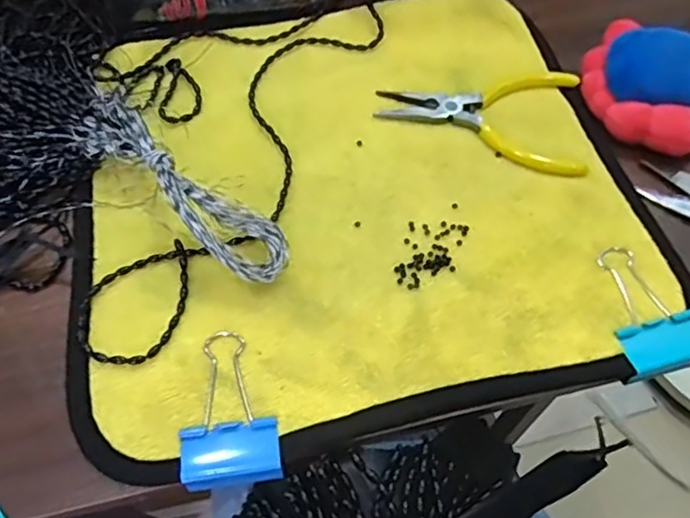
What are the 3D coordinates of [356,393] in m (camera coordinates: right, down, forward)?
(0.005, 0.058, 0.264)

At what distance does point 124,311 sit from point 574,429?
0.691 metres

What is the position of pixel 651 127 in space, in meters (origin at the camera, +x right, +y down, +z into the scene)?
(0.167, -0.072, 0.333)

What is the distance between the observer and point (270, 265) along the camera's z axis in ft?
0.933

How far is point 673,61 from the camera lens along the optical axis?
13.34 inches

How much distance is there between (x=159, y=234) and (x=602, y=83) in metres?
0.260

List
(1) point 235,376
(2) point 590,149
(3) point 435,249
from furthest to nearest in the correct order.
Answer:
(2) point 590,149 > (3) point 435,249 > (1) point 235,376

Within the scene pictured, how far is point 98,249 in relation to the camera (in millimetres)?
299

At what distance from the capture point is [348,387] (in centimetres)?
26.6

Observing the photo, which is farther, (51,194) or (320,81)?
(320,81)

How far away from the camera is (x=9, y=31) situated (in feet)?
1.170

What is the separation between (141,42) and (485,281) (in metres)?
0.255

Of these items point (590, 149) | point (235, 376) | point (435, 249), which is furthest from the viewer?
point (590, 149)

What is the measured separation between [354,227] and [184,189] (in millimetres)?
85

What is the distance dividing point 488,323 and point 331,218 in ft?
0.307

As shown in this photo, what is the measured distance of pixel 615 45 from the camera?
358mm

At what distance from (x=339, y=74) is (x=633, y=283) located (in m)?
0.201

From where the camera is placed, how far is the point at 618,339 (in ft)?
0.922

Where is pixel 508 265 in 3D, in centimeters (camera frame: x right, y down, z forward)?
(8.0, 0.3, 29.8)

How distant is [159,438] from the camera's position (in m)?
0.253

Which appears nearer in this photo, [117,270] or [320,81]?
[117,270]

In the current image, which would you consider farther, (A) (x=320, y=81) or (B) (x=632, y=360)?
(A) (x=320, y=81)

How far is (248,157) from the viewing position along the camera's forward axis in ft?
1.083
